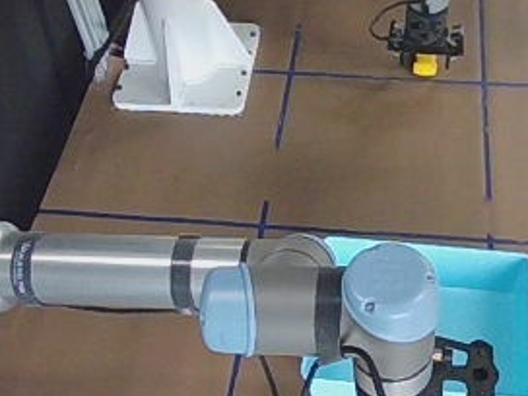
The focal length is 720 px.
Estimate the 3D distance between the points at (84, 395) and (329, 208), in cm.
50.3
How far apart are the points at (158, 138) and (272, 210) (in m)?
0.293
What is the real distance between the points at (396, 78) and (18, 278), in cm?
94.6
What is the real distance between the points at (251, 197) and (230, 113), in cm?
21.6
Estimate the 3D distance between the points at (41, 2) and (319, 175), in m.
0.660
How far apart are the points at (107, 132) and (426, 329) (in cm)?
102.0
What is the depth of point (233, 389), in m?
1.079
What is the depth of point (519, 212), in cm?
127.4
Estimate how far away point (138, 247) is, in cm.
71.7
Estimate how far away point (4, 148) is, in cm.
132.7
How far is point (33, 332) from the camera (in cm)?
113.1
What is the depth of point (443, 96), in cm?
144.4
